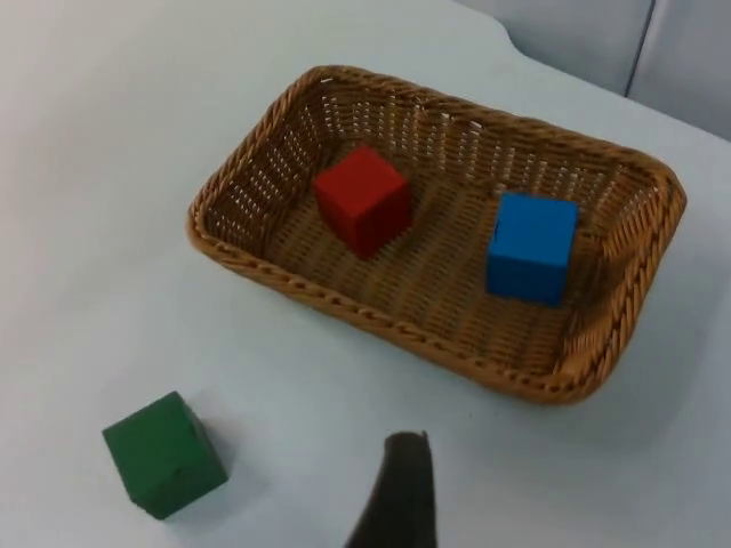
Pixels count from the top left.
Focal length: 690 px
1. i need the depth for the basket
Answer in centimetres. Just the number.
42.2
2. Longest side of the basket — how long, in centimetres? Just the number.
29.3
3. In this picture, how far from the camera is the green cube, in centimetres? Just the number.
40.5
